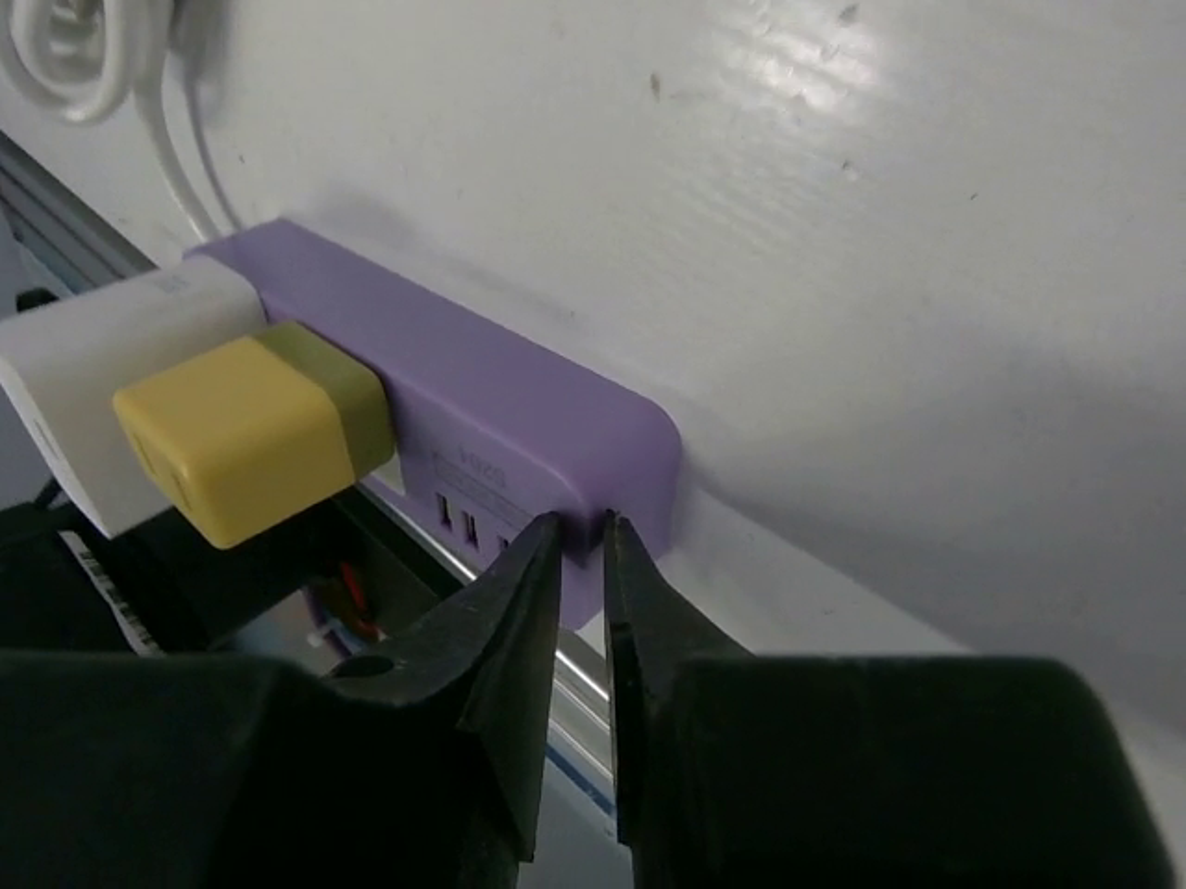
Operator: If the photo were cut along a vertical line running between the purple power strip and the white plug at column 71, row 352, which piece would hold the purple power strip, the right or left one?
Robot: right
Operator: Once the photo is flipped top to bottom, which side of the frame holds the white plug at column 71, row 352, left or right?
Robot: left
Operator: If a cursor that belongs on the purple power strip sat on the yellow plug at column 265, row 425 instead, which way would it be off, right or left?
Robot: left
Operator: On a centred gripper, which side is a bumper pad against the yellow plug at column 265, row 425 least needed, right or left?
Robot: right
